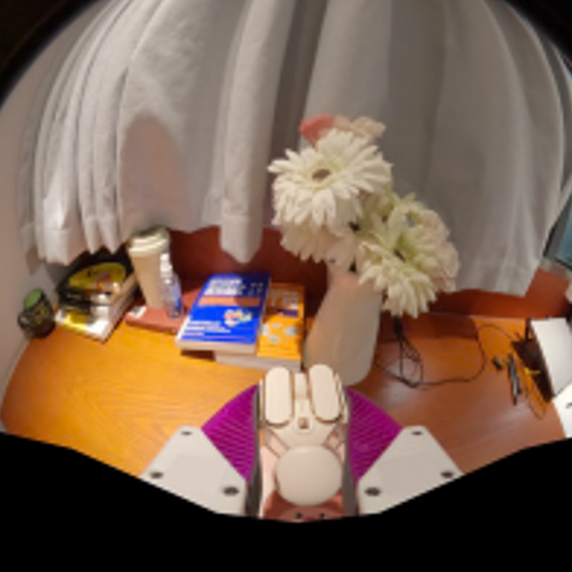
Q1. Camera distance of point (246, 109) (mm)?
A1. 257 mm

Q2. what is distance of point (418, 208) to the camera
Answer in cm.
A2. 24.2 cm

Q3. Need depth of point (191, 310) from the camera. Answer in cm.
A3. 47.3 cm

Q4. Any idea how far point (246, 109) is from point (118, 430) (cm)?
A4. 49.7 cm

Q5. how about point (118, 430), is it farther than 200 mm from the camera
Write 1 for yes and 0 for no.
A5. 1

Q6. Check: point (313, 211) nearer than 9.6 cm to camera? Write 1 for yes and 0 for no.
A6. 0

